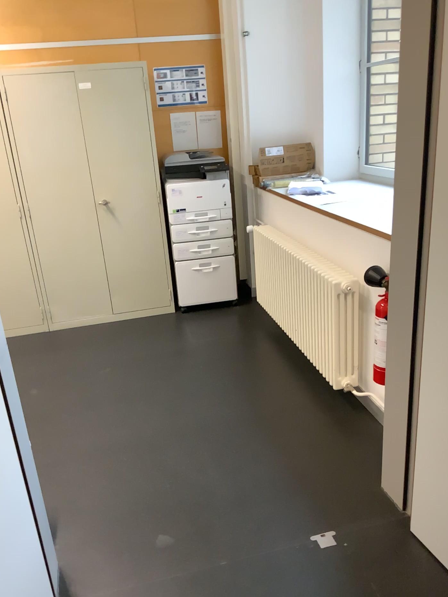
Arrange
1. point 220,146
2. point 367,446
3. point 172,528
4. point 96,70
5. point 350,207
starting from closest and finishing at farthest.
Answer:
1. point 172,528
2. point 367,446
3. point 350,207
4. point 96,70
5. point 220,146

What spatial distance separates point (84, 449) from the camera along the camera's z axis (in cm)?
251

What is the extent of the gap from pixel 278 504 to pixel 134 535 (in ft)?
1.89

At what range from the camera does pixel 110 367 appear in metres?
3.34

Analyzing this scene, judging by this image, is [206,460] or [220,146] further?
[220,146]

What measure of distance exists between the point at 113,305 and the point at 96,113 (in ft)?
4.76

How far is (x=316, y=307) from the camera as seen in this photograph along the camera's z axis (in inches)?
109

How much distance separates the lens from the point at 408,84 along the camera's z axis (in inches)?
58.8

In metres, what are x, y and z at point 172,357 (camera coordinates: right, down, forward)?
(-0.34, 0.40, 3.41)

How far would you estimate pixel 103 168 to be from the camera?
3.74 meters

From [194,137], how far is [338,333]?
2461mm

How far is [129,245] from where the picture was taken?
397cm

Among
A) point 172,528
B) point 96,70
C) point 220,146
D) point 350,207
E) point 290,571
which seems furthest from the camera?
point 220,146

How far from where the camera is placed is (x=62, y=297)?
3.98m

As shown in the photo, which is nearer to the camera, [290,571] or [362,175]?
[290,571]

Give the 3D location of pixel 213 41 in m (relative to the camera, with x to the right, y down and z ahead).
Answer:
(-0.08, -2.08, 4.11)

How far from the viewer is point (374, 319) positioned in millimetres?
2252

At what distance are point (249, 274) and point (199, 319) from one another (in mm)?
621

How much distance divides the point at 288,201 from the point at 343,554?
215 centimetres

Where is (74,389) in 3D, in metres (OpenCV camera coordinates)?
(-0.90, 0.55, 3.10)

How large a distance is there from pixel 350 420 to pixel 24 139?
2.84 m

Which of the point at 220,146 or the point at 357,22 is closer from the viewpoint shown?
the point at 357,22

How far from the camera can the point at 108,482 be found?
2.26 metres
